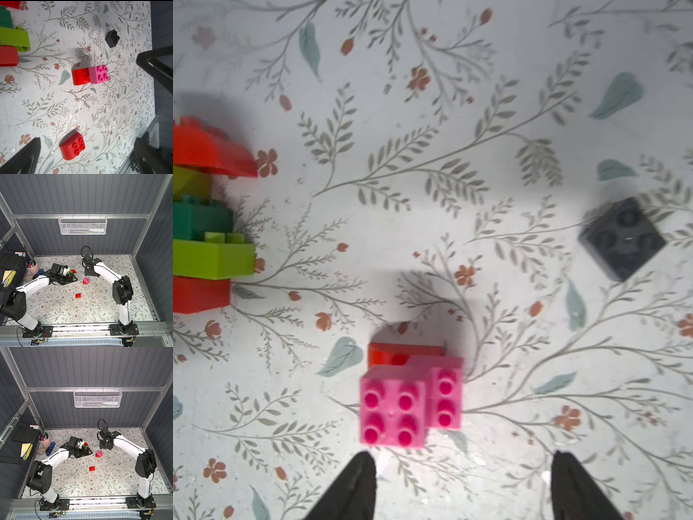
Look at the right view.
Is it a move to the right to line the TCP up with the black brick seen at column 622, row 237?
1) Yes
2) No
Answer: 1
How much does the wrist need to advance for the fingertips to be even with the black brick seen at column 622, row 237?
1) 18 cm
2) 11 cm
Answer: 2
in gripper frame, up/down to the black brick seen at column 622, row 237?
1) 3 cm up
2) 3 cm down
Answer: 1
